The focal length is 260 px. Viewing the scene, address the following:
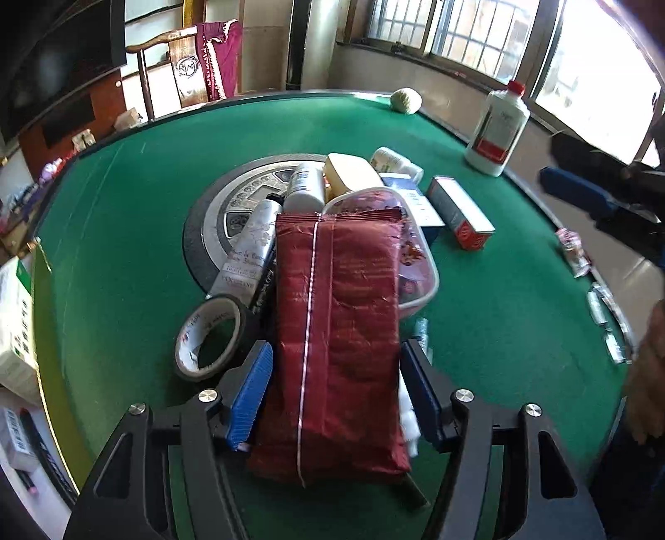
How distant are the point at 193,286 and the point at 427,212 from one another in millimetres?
220

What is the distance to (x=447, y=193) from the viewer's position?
25.6 centimetres

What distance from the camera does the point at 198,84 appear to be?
0.659 metres

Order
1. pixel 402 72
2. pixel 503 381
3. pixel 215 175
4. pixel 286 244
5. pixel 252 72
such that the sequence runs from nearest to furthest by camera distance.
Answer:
pixel 286 244 → pixel 503 381 → pixel 215 175 → pixel 402 72 → pixel 252 72

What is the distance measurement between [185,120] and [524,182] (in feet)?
2.309

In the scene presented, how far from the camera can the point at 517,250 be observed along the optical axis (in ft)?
0.876

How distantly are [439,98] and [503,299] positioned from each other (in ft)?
4.314

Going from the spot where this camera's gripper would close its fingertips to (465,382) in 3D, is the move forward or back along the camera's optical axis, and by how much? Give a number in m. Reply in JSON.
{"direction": "forward", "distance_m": 0.039}

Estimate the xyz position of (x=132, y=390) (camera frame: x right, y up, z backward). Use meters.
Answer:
(-0.150, -0.081, -0.133)

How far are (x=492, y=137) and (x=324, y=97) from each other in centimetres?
38.7

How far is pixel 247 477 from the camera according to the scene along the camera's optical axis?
11.9 centimetres

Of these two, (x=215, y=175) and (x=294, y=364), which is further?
(x=215, y=175)

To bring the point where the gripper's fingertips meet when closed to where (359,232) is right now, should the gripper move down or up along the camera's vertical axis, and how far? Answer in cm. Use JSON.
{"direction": "up", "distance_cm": 6.2}

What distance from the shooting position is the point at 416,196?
0.235 m

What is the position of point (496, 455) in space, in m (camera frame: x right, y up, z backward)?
(0.128, -0.136, -0.133)

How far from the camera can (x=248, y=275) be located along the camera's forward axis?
0.159 m

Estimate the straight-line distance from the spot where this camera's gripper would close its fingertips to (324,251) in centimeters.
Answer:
5.1

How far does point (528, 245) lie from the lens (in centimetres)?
27.8

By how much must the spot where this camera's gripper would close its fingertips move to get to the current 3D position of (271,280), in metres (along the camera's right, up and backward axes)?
(-0.040, 0.036, -0.031)

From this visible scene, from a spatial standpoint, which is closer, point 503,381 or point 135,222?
point 503,381

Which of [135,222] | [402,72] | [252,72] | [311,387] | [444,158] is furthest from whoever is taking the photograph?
[252,72]

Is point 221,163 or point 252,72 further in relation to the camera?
point 252,72

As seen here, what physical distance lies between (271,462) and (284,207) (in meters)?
0.195

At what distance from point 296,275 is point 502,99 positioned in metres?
0.423

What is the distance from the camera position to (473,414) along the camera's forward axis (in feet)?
0.202

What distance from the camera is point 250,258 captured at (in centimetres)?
16.7

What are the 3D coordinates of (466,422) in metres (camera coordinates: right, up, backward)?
(0.040, -0.042, -0.060)
